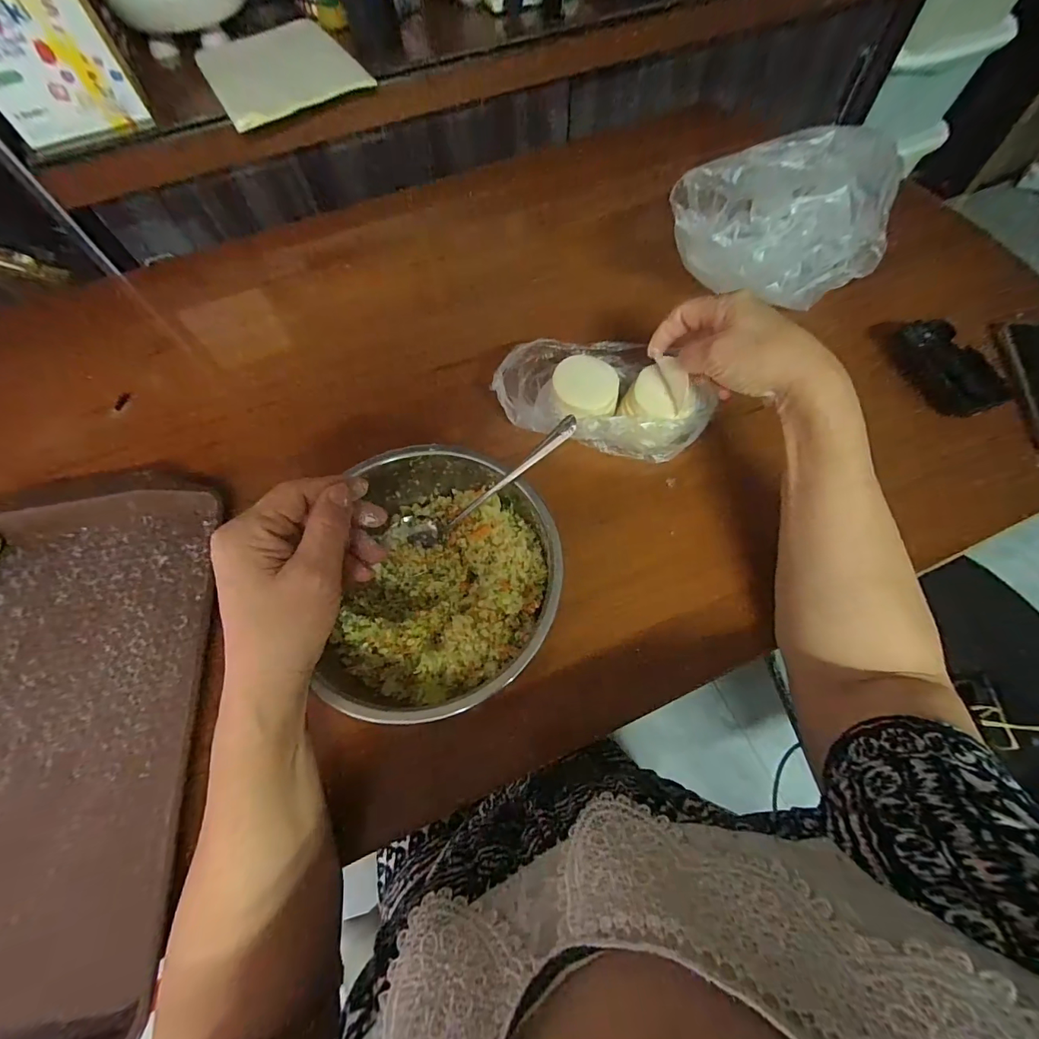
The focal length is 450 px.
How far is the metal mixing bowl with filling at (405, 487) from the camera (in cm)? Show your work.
Edge pixels: (433, 443), (433, 723)
Physical span across the view ≈ 20.5 cm
Apparent span = 723 - 443 = 280 px
Distance = focal length · physical span / apparent span = 450 · 20.5 / 280 = 32.9 cm
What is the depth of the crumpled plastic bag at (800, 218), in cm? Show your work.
Edge pixels: (669, 197), (896, 197)
Physical span across the view ≈ 22.6 cm
Apparent span = 896 - 669 = 227 px
Distance = focal length · physical span / apparent span = 450 · 22.6 / 227 = 44.8 cm
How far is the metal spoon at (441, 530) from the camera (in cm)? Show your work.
Edge pixels: (383, 543), (577, 423)
Physical span across the view ≈ 16.9 cm
Apparent span = √((577 - 383)² + (543 - 423)²) = 228 px
Distance = focal length · physical span / apparent span = 450 · 16.9 / 228 = 33.4 cm
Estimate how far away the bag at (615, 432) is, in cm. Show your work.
Edge pixels: (500, 364), (710, 423)
Physical span across the view ≈ 20.6 cm
Apparent span = √((710 - 500)² + (423 - 364)²) = 218 px
Distance = focal length · physical span / apparent span = 450 · 20.6 / 218 = 42.5 cm
